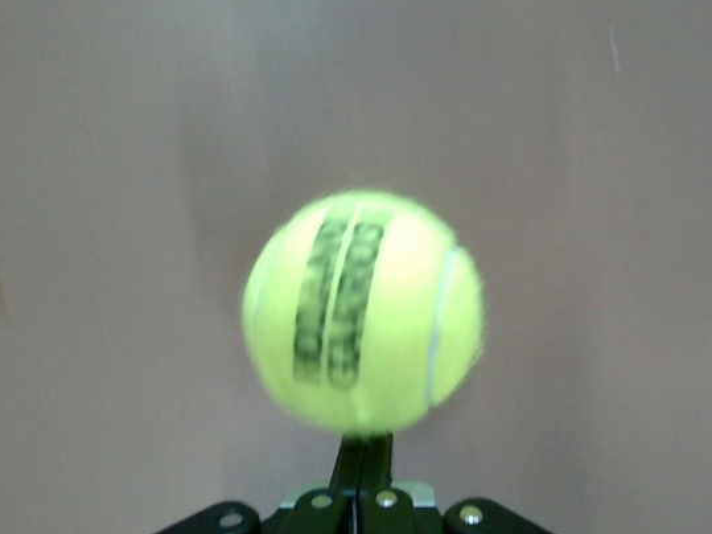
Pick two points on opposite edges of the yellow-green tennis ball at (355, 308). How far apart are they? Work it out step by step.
Actual size: about 6.2 cm
Edges: (278, 231), (446, 398)
Size in pixels = sqrt((446 - 278)^2 + (398 - 231)^2) = 237 px
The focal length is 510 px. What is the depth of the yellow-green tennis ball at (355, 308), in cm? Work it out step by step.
Distance = focal length * actual size / size in pixels = 510 * 6.2 / 237 = 13.3 cm
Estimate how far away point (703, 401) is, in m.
0.199
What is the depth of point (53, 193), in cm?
16.7
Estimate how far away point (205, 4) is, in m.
0.164
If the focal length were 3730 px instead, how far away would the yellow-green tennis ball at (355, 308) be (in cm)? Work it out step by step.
Distance = focal length * actual size / size in pixels = 3730 * 6.2 / 237 = 97.6 cm
